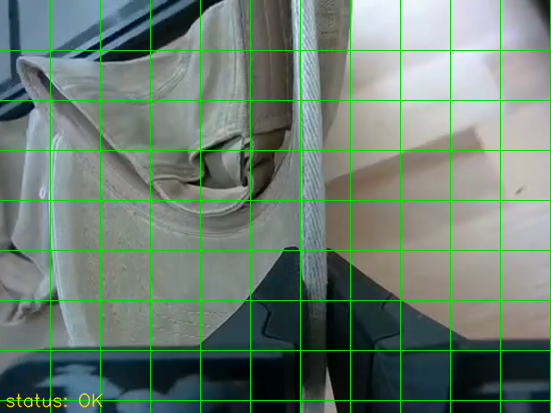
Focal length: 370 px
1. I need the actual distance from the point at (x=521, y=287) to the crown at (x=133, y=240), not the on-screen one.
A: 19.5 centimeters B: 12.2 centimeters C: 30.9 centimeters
A
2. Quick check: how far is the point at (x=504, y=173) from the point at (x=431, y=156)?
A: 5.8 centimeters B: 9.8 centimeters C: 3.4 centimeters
C
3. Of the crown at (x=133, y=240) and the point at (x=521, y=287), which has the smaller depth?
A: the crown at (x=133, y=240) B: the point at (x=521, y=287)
B
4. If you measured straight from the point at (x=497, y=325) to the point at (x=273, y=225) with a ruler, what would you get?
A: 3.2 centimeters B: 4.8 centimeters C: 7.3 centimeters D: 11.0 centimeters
D
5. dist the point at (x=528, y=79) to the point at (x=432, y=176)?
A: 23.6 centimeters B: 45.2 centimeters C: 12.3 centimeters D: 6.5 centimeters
D
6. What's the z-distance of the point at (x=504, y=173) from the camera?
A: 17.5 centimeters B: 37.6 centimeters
A
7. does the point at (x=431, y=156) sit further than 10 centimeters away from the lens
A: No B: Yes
B
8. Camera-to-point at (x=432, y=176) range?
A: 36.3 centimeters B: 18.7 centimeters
B
